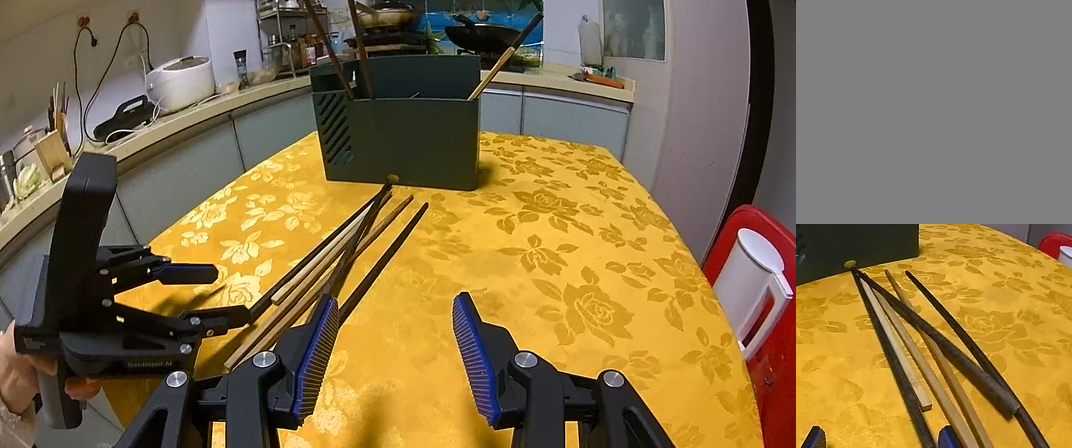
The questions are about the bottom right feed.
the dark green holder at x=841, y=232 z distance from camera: 10.2 in
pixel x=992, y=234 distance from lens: 19.4 in
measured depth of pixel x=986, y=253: 15.2 in
